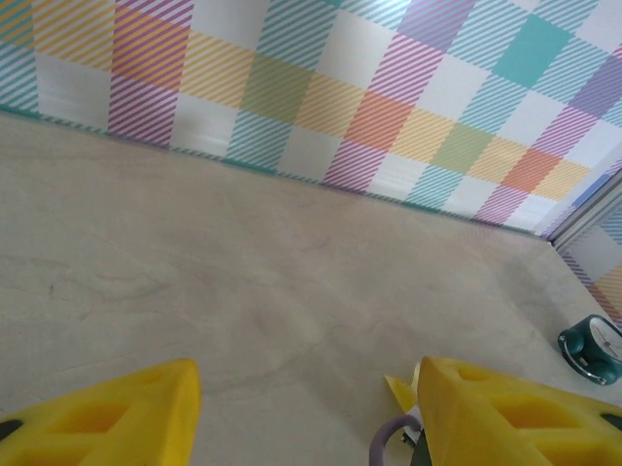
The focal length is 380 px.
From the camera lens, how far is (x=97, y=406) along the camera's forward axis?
2.80 inches

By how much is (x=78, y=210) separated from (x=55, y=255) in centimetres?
7.0

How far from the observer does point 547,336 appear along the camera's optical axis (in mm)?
589

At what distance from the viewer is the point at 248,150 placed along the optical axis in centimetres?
61.2

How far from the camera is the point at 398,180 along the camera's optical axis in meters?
0.704

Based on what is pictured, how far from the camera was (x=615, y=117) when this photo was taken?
2.245 feet

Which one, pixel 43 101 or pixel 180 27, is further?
pixel 43 101

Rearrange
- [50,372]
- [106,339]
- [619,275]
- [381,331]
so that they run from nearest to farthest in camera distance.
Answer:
[50,372] → [106,339] → [381,331] → [619,275]

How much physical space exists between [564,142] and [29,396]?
862 millimetres

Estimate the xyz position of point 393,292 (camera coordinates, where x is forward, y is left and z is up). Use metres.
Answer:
(0.525, -0.120, -0.080)

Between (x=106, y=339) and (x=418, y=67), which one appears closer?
(x=106, y=339)

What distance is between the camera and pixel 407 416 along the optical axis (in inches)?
11.79

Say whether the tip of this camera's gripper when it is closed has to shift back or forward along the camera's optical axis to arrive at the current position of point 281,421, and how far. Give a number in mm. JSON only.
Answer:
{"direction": "forward", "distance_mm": 250}

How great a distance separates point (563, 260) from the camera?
2.627ft

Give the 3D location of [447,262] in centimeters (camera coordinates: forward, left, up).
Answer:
(63.0, -23.5, -4.7)

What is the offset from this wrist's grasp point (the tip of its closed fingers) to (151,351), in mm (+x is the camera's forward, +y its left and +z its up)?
(251, 141, -72)

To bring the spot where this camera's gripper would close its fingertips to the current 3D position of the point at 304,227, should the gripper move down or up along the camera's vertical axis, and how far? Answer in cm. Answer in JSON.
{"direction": "up", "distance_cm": 4.5}

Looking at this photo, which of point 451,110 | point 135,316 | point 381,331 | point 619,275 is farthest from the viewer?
point 619,275

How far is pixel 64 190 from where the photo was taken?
437 millimetres

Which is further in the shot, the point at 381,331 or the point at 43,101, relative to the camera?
the point at 43,101

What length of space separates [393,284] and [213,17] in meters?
0.424

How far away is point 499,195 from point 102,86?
0.729 metres

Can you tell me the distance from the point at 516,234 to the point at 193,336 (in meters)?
0.713

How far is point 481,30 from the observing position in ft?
1.771

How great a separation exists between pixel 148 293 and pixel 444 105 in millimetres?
522

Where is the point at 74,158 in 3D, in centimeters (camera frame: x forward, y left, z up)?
(47.2, 28.9, 9.5)

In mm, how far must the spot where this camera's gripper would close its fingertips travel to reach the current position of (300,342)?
329
